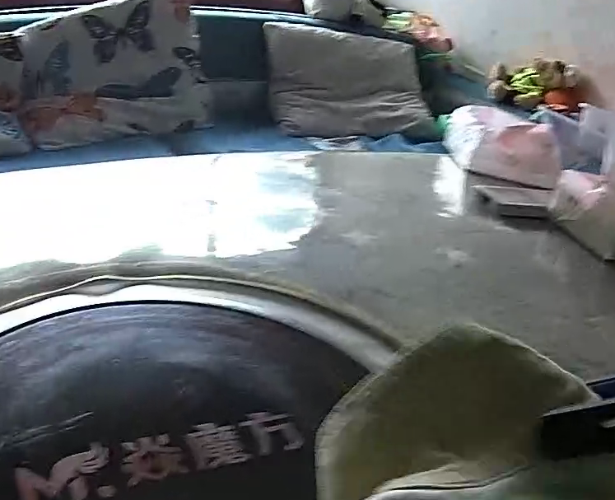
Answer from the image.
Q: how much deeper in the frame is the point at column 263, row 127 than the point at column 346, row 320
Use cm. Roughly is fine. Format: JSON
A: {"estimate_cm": 168}
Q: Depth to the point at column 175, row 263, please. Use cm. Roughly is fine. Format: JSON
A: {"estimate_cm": 36}
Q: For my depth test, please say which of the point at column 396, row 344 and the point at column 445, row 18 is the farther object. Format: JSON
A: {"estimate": "point at column 445, row 18"}
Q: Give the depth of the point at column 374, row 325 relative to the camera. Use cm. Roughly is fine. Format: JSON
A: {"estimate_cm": 33}
